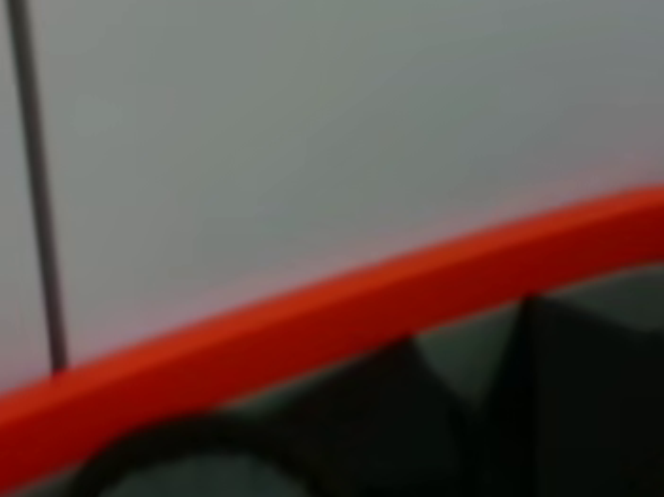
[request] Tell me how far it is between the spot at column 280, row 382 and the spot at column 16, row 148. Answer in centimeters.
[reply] 9.9 centimeters
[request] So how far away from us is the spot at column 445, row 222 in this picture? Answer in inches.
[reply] 12.1 inches
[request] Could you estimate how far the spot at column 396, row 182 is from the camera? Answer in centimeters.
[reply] 29.1 centimeters
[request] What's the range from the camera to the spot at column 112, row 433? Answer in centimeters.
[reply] 27.3 centimeters
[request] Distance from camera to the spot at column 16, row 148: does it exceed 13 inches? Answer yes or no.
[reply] no
